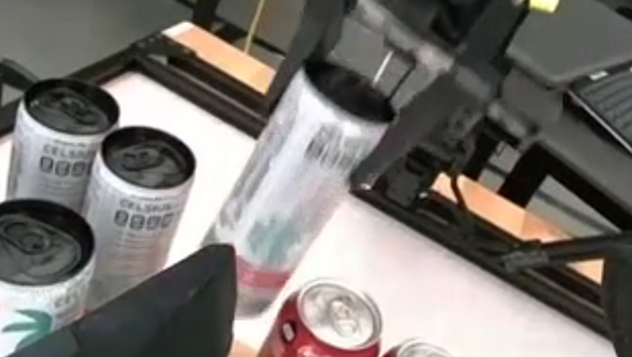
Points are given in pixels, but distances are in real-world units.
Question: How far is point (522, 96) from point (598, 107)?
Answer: 83.8 centimetres

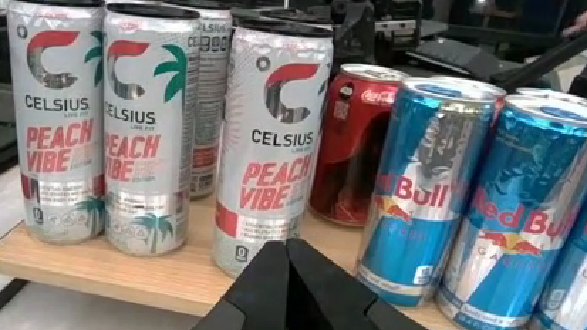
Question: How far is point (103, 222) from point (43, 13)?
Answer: 13.7 centimetres

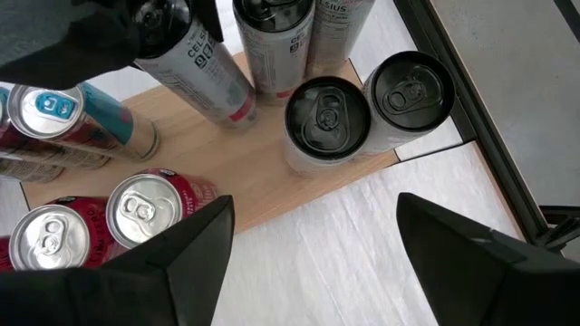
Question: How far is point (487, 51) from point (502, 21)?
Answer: 16.8 centimetres

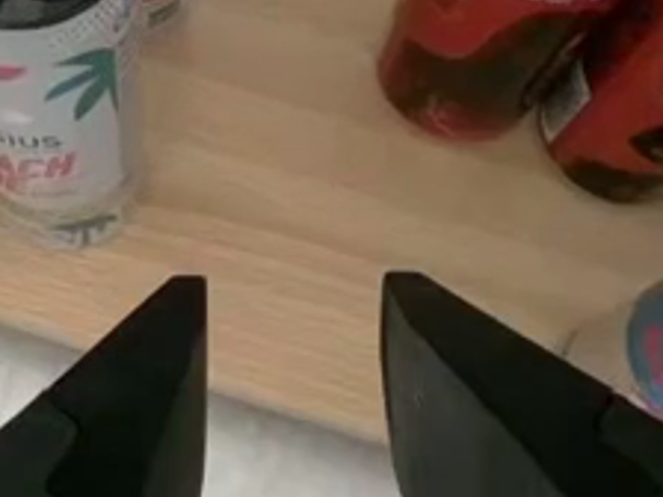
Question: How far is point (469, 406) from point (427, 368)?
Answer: 0.9 centimetres

